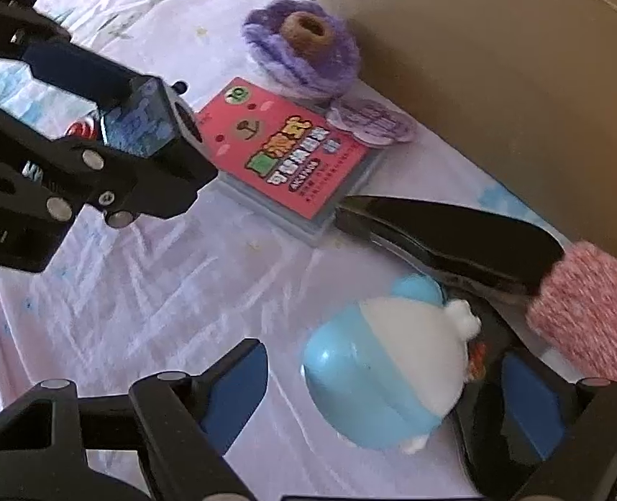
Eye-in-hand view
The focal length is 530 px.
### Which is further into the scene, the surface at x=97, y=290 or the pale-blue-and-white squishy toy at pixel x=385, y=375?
The surface at x=97, y=290.

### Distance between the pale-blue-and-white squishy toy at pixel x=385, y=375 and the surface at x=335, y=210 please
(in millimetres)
85mm.

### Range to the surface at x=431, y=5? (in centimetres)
16.9cm.

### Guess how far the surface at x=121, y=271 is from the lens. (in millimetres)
210mm.

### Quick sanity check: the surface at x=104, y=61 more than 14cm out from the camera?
Yes.

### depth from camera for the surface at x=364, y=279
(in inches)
7.8in.

